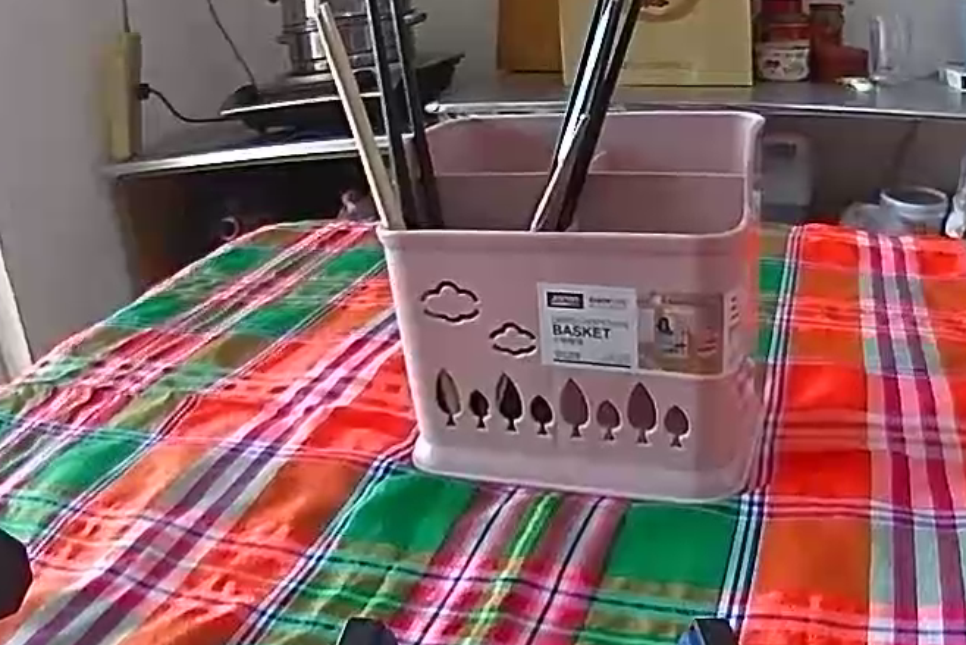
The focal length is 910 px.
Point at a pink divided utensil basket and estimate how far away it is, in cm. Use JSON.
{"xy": [589, 357], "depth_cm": 34.8}
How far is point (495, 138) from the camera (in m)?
0.414
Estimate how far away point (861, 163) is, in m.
1.563
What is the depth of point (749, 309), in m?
0.343
